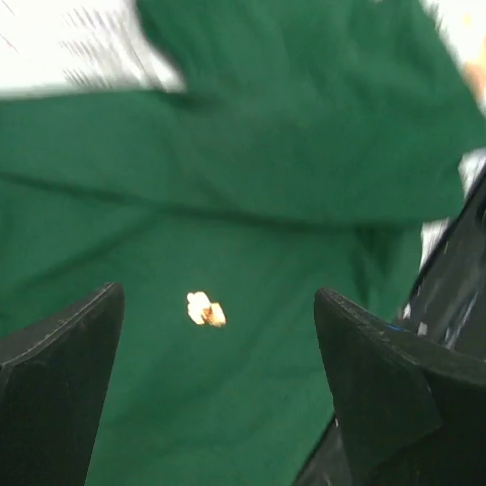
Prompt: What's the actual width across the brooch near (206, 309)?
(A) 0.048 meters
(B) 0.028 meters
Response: B

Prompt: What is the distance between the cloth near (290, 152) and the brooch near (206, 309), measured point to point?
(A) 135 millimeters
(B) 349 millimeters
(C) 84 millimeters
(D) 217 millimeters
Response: A

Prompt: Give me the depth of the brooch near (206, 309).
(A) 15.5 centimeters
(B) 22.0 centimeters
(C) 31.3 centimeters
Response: C

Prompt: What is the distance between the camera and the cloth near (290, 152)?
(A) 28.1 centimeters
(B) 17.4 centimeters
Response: A

